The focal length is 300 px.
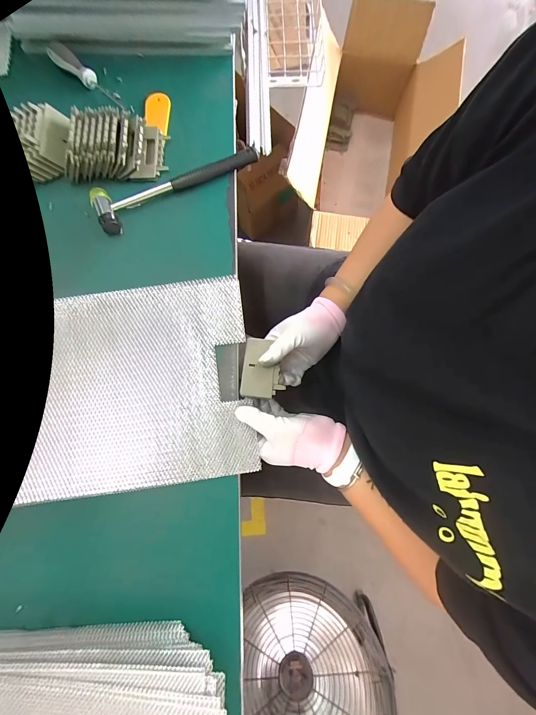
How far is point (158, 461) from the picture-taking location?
35.9cm

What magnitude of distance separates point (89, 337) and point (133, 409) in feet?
0.364

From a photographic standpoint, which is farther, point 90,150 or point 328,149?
point 328,149

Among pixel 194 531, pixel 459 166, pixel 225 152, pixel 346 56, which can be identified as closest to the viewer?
pixel 459 166

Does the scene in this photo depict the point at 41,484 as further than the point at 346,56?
No

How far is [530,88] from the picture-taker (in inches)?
7.34

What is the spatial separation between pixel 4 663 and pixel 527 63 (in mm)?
636

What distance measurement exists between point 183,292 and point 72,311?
147 millimetres

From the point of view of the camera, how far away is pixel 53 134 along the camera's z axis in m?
0.420

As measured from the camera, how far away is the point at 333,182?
3.581 ft

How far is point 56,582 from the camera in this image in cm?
34.9

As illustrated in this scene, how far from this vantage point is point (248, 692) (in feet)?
2.206

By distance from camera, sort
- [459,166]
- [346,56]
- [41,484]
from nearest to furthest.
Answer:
[459,166] < [41,484] < [346,56]

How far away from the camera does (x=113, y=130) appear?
16.01 inches

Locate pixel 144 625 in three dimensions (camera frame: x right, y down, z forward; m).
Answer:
(-0.137, 0.296, 0.329)

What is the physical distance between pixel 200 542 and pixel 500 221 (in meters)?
0.455

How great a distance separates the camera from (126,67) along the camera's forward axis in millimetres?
508

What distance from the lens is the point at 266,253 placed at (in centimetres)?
59.9

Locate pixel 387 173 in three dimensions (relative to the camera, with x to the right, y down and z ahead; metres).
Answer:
(0.443, -0.682, 1.105)

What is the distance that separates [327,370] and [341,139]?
3.436ft

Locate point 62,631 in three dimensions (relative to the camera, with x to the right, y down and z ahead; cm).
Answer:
(-22.4, 29.9, 32.6)

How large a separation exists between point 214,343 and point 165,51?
49.1 centimetres
